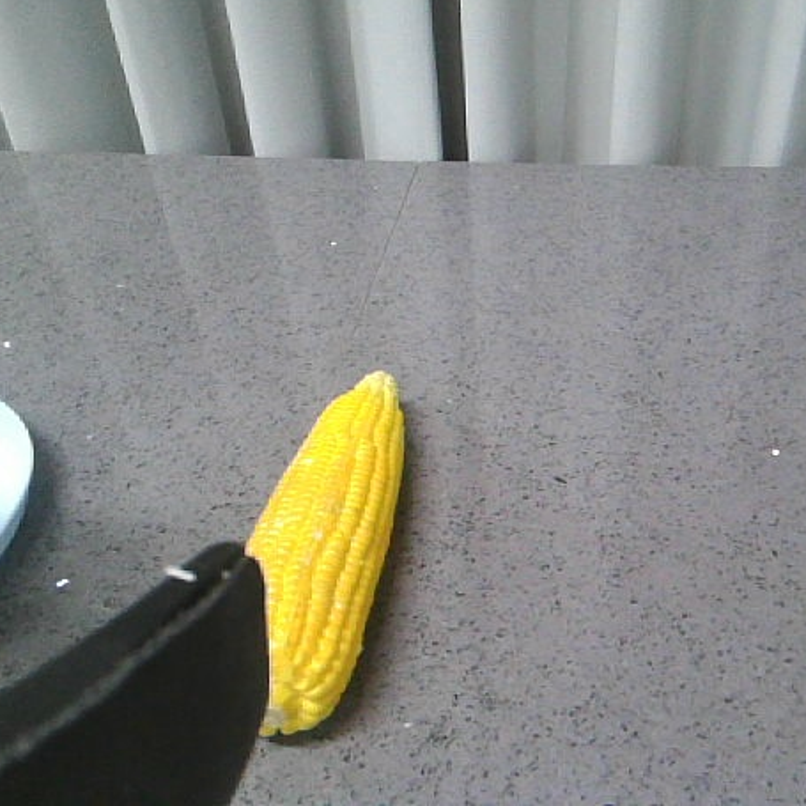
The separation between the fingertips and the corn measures 0.219 meters.
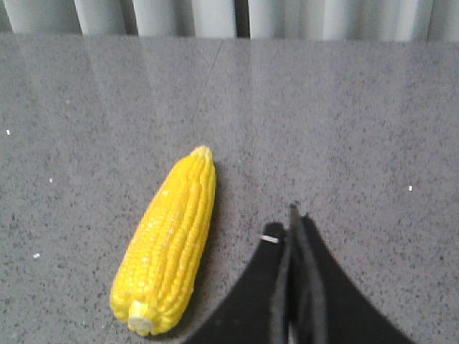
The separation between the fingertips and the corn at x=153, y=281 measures 0.203 meters.
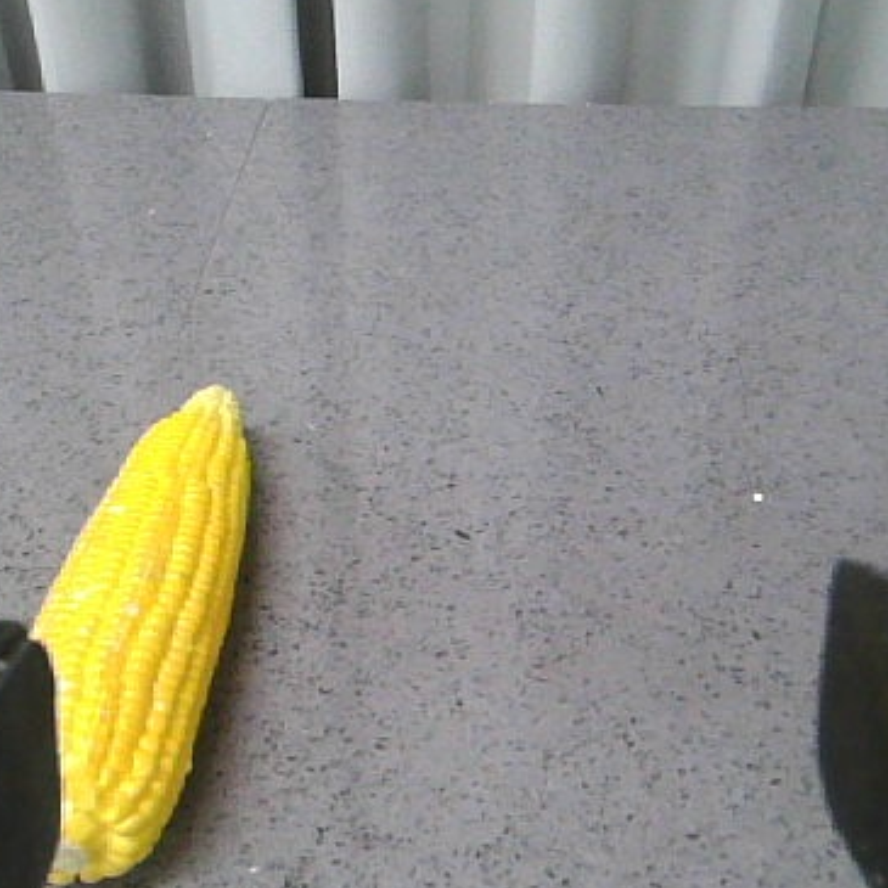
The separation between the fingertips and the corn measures 0.221 meters.
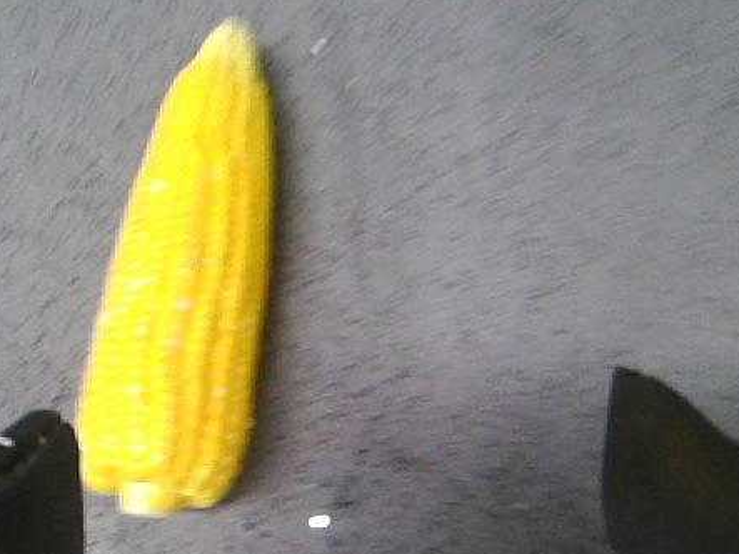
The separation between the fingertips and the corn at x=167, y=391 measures 0.128 meters.
